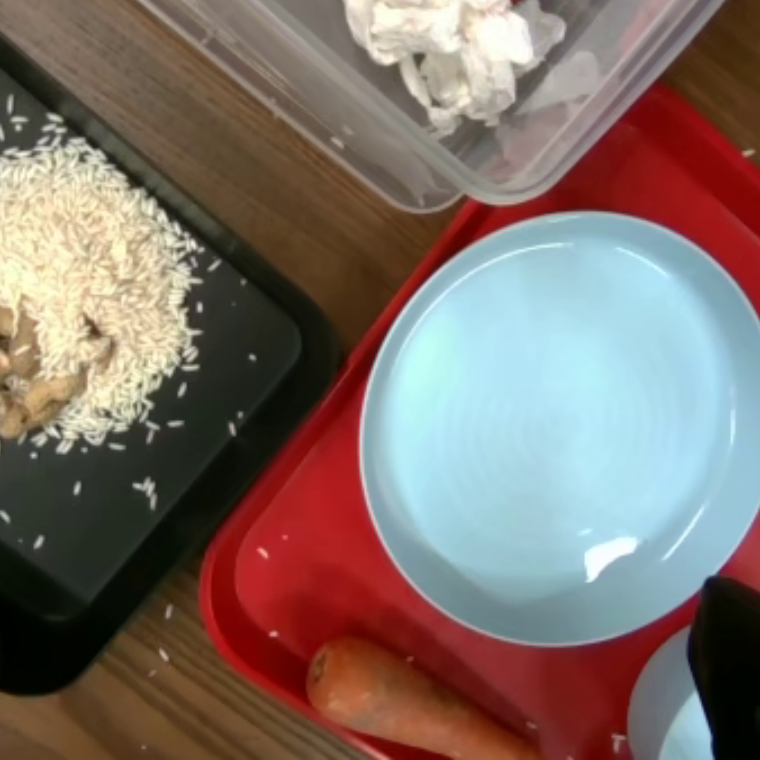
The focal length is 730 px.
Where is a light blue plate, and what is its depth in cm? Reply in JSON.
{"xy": [574, 408], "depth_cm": 32.3}
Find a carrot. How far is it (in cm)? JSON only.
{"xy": [369, 691], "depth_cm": 29.3}
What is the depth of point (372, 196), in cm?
30.4
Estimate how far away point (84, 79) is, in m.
0.284
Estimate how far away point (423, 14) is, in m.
0.260
